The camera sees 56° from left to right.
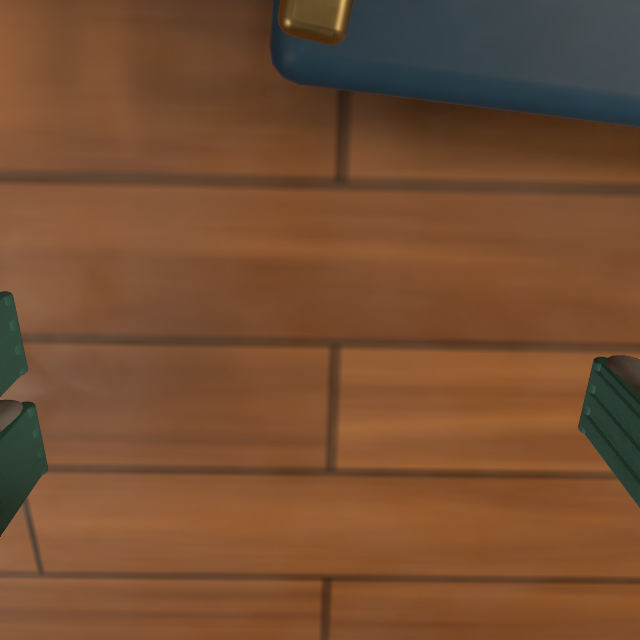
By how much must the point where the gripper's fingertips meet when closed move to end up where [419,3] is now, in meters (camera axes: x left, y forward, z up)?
(-0.025, 0.005, 0.087)

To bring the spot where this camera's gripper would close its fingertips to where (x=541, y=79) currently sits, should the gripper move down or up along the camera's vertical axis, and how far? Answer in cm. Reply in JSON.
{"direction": "up", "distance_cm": 7.2}

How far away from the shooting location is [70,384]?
0.766ft

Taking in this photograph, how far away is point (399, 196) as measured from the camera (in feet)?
0.671

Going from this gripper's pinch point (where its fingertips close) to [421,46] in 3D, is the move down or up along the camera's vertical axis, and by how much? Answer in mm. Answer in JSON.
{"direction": "up", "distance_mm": 79}

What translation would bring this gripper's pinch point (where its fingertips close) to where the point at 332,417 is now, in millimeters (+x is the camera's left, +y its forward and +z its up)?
(-7, 109, -24)

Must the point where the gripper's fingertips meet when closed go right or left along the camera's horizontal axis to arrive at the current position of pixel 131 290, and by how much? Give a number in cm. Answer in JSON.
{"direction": "left", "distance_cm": 6.6}

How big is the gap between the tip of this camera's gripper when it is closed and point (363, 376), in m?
0.103

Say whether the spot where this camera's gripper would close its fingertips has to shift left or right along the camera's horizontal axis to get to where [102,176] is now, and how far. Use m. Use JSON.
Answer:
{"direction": "left", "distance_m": 0.071}

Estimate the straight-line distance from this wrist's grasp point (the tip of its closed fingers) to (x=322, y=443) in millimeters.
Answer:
119

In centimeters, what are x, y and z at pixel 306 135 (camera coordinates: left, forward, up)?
(0.4, 19.6, 6.0)

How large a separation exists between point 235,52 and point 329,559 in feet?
0.693

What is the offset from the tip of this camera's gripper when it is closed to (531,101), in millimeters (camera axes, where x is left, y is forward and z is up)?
(-54, 15, 68)

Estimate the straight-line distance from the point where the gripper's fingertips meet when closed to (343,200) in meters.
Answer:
0.092

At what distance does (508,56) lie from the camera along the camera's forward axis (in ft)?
0.463

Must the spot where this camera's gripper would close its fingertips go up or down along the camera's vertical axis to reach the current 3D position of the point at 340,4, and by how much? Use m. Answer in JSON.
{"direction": "up", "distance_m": 0.075}

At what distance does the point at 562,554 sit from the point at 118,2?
0.278m

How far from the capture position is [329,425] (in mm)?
242

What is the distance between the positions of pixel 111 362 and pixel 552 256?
0.550ft

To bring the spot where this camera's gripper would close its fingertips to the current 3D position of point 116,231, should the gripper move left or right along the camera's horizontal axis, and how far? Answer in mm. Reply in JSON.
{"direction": "left", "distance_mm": 69}
